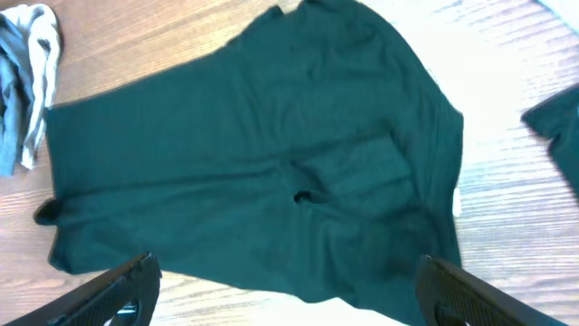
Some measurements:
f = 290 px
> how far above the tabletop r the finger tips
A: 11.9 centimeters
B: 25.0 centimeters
B
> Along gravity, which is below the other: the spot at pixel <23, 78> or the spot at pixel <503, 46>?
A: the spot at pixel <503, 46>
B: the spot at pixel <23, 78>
A
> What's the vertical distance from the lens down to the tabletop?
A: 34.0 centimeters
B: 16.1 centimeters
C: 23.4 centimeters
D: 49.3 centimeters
A
